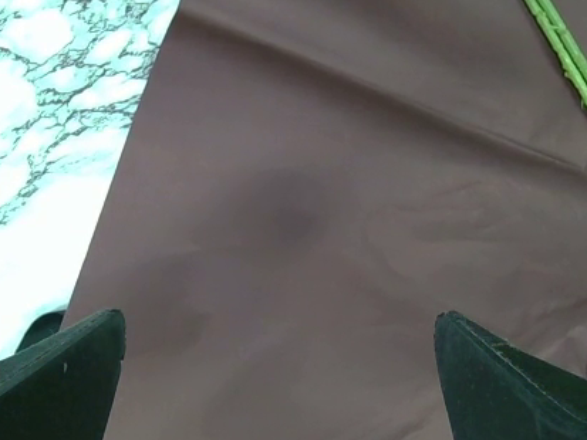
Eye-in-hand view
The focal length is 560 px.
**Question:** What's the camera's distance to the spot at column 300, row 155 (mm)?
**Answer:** 297 millimetres

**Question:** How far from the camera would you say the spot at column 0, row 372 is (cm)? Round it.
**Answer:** 10 centimetres

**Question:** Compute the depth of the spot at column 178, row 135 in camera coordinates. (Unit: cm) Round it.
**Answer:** 29 centimetres

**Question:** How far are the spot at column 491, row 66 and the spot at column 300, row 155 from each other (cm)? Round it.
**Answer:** 11 centimetres

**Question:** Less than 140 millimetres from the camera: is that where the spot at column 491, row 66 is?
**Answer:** no

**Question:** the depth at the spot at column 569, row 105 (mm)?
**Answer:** 307 millimetres

